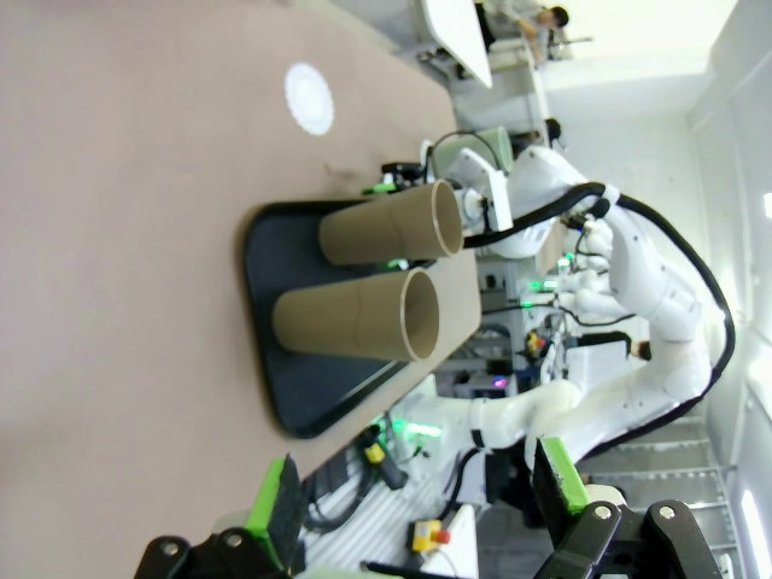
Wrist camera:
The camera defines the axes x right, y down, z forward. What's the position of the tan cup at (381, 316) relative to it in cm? -0.5, 1.7, 37.1
